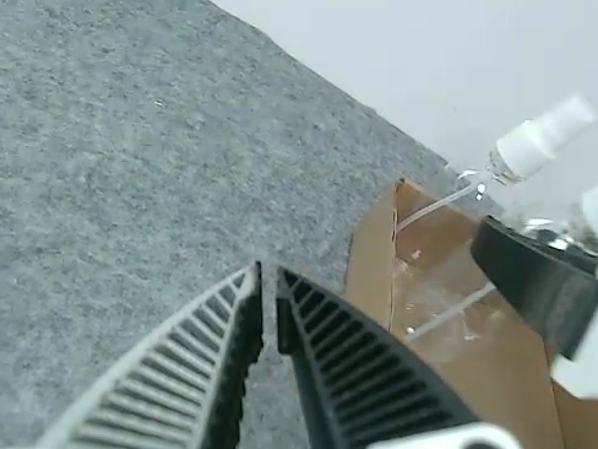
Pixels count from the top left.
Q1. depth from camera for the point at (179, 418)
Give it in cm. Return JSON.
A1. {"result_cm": 8.7}

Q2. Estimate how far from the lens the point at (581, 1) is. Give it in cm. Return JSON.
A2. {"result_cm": 37.9}

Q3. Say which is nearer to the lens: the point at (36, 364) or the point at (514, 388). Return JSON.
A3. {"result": "point at (36, 364)"}

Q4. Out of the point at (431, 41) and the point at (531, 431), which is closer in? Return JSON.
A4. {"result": "point at (531, 431)"}

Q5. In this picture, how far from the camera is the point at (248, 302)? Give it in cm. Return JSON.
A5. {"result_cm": 12.2}

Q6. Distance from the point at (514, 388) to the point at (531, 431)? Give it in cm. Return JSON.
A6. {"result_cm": 2.4}

